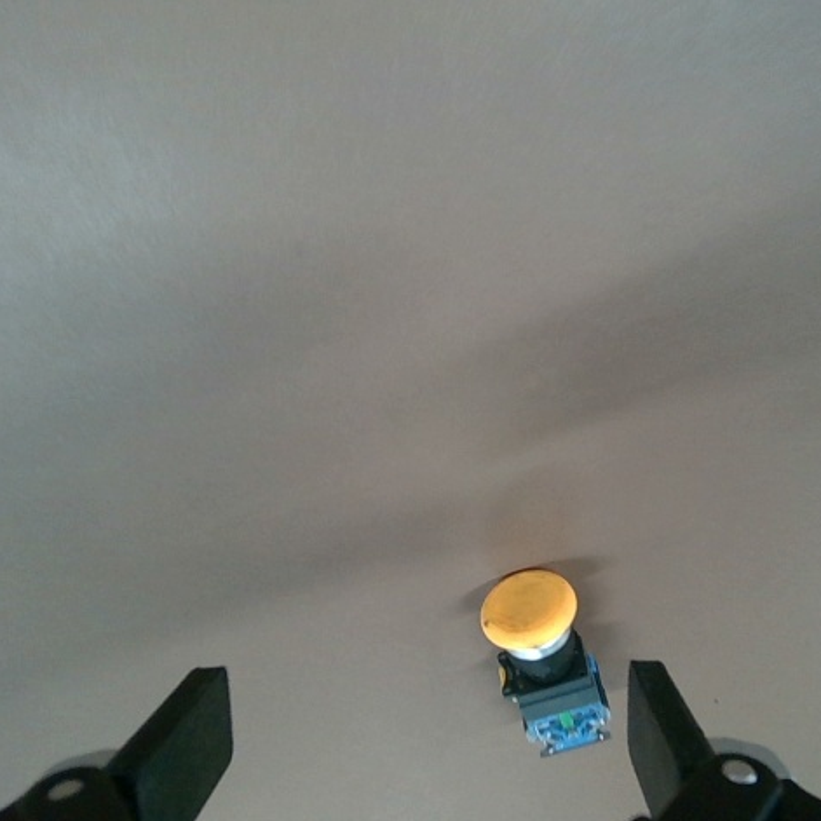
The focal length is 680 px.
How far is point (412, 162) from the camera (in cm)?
21.1
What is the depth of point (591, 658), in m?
0.293
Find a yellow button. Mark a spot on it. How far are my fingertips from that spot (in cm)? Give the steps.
Where the fingertips would meet: at (433, 679), depth ≈ 16.4 cm
Yellow button: at (530, 607), depth ≈ 26.2 cm
Ahead = object depth - fingertip depth = 26.2 - 16.4 = 9.8 cm
Right of the fingertips ≈ 3.2 cm
Down from the fingertips ≈ 0.9 cm
Total distance = √(ahead² + right² + down²) = √(9.8² + 3.2² + 0.9²) = 10.3 cm
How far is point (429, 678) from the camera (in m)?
0.304
